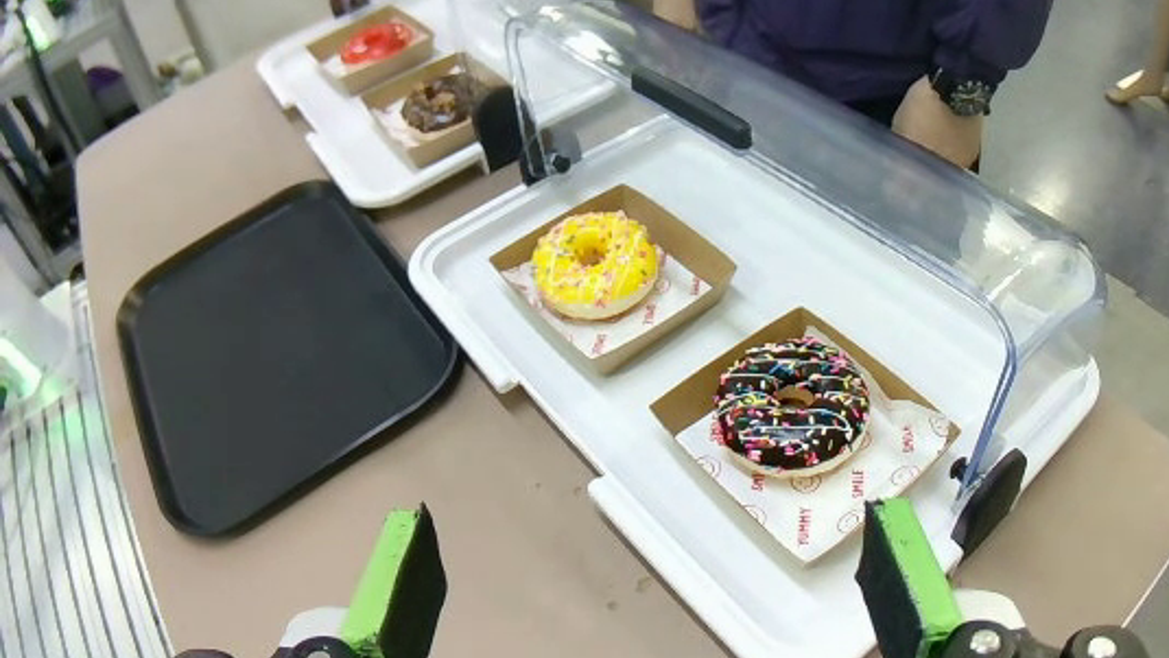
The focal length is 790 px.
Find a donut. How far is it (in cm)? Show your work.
Pixel: (794, 398)
Edge pixels: (715, 406), (868, 406)
Span in pixels = 868 - 715 = 153 px
True span ≈ 9.1 cm
Distance = focal length × true span / span in pixels = 790 × 9.1 / 153 = 47.0 cm
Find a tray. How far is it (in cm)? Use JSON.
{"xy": [278, 344], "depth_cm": 57.6}
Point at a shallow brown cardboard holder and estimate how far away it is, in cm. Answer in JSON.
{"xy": [682, 245], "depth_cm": 59.5}
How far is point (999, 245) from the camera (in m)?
0.361
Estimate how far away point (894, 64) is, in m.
0.775
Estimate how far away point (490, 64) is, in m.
0.776
